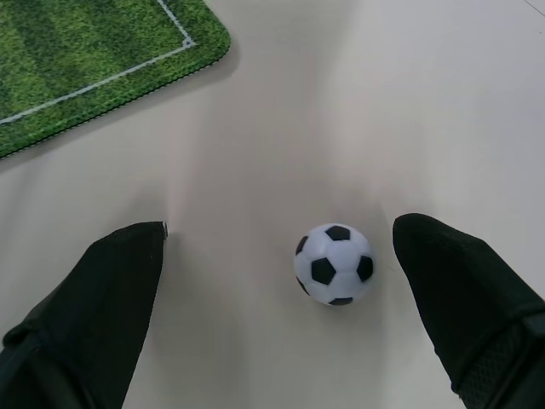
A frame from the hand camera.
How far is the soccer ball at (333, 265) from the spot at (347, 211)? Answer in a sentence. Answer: The spot at (347, 211) lies at a distance from the soccer ball at (333, 265) of about 23 mm.
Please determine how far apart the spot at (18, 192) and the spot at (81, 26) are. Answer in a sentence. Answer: distance from the spot at (18, 192) to the spot at (81, 26) is roughly 70 mm
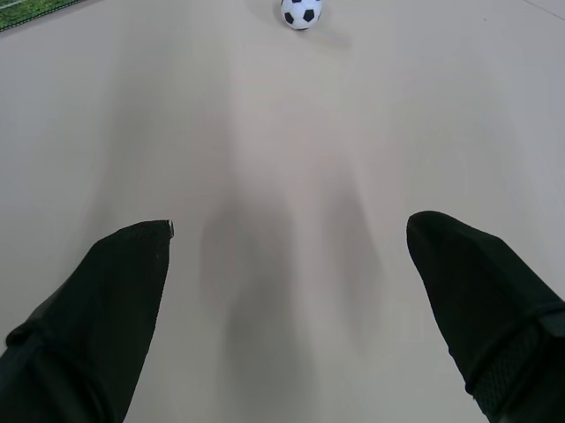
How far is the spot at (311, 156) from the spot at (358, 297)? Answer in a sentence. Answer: The spot at (358, 297) lies at a distance from the spot at (311, 156) of about 65 mm.
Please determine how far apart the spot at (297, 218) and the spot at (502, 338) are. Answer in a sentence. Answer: distance from the spot at (297, 218) to the spot at (502, 338) is roughly 88 mm
